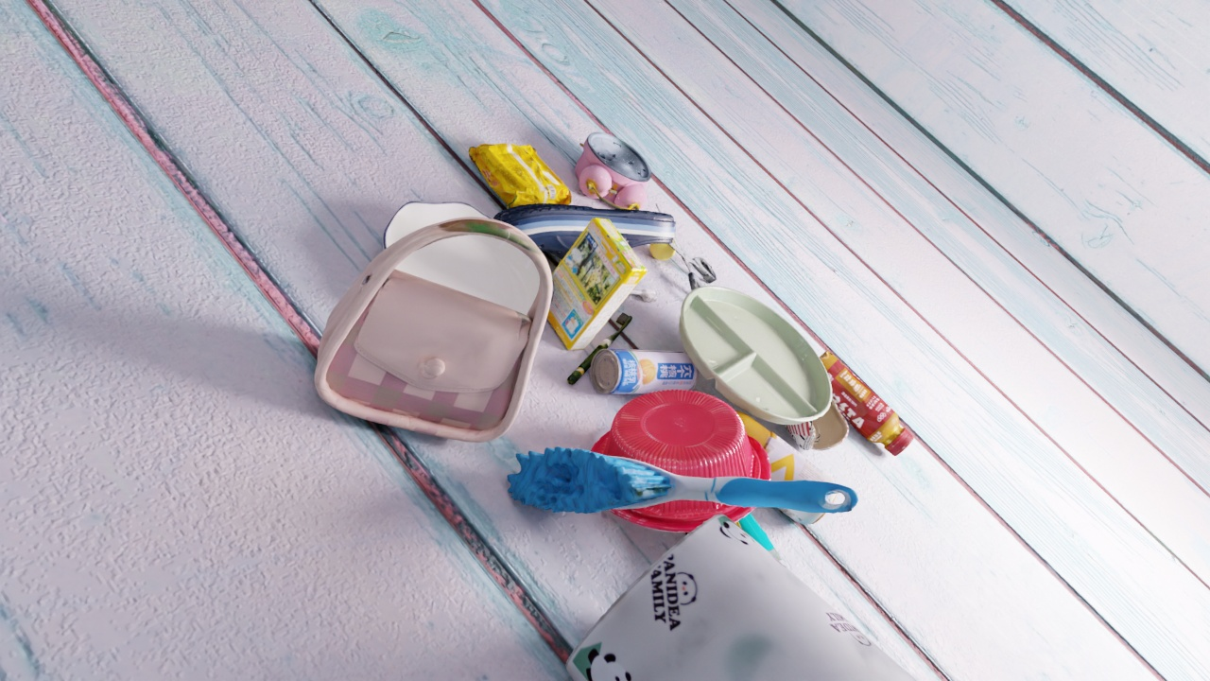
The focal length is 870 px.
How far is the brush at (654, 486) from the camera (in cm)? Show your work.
Edges: (508, 488), (853, 491)
Physical span across the line of sight ≈ 30.7 cm
Span in the image = √((853 − 508)² + (491 − 488)²) = 345 px
Depth = focal length × physical span ÷ span in the image = 870 × 30.7 ÷ 345 = 77.4 cm
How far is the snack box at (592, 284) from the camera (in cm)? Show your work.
Edges: (624, 239), (553, 329)
Physical span across the line of sight ≈ 13.6 cm
Span in the image = √((624 − 553)² + (329 − 239)²) = 115 px
Depth = focal length × physical span ÷ span in the image = 870 × 13.6 ÷ 115 = 102.9 cm
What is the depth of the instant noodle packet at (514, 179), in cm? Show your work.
Edges: (470, 148), (570, 203)
Physical span across the line of sight ≈ 16.0 cm
Span in the image = √((570 − 470)² + (203 − 148)²) = 114 px
Depth = focal length × physical span ÷ span in the image = 870 × 16.0 ÷ 114 = 122.1 cm
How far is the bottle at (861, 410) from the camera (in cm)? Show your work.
Edges: (820, 357), (910, 443)
Physical span across the line of sight ≈ 18.0 cm
Span in the image = √((910 − 820)² + (443 − 357)²) = 124 px
Depth = focal length × physical span ÷ span in the image = 870 × 18.0 ÷ 124 = 126.3 cm
